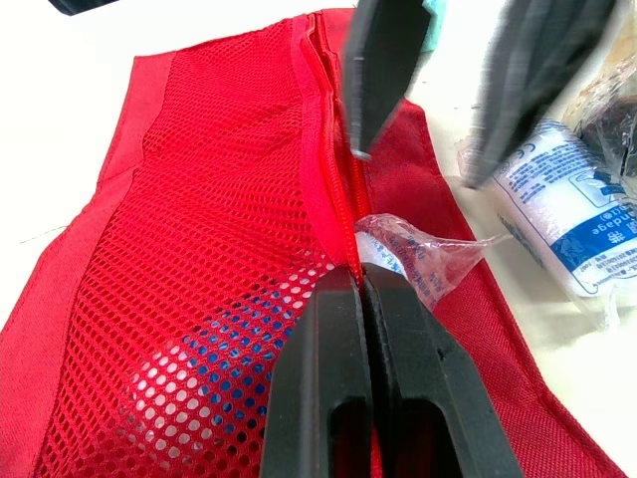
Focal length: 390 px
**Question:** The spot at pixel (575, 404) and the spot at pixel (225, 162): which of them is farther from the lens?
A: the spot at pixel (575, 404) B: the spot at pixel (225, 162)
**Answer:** B

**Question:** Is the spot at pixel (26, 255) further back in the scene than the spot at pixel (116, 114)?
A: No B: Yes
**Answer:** A

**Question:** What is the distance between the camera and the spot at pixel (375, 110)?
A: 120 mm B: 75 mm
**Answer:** A

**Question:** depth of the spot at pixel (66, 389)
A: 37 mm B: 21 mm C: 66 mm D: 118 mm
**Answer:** D

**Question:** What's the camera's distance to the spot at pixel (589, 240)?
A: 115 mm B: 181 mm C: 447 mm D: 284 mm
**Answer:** A

